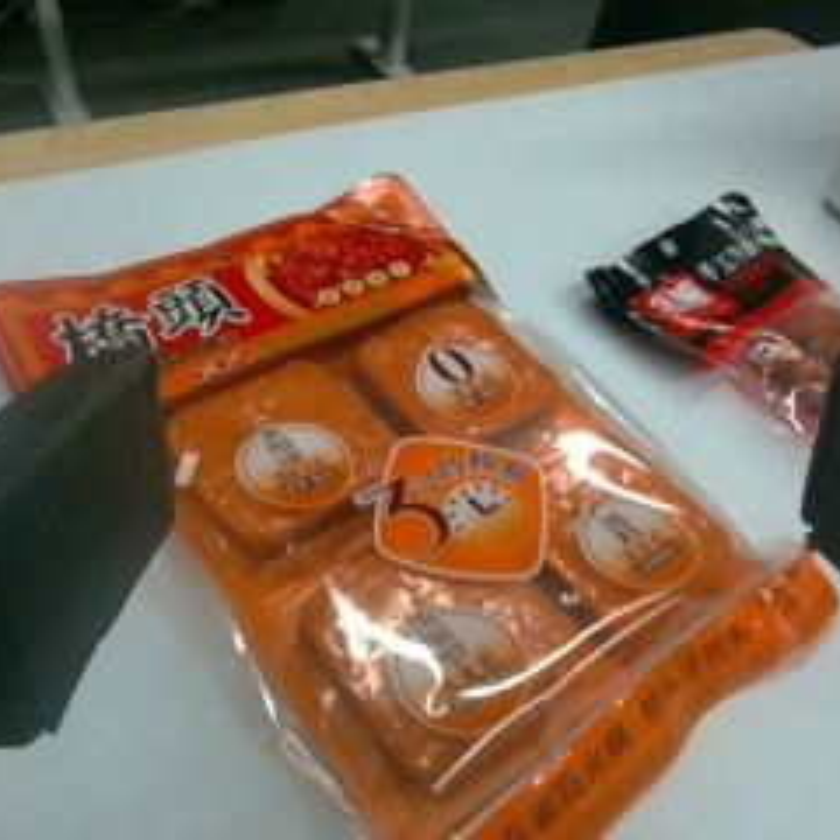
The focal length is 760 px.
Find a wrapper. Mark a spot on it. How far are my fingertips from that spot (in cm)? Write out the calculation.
Where the fingertips would meet: pixel (474, 388), depth ≈ 10.8 cm
Wrapper: pixel (495, 603), depth ≈ 20.6 cm
Forward = object depth - fingertip depth = 20.6 - 10.8 = 9.8 cm
Right of the fingertips ≈ 1.0 cm
Down from the fingertips ≈ 5.4 cm
Total distance = sqrt(forward^2 + right^2 + down^2) = sqrt(9.8^2 + 1.0^2 + 5.4^2) = 11.2 cm
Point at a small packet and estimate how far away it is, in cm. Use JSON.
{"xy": [712, 288], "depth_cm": 33.8}
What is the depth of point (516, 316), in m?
0.318
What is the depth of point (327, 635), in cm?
19.8
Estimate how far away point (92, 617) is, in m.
0.077
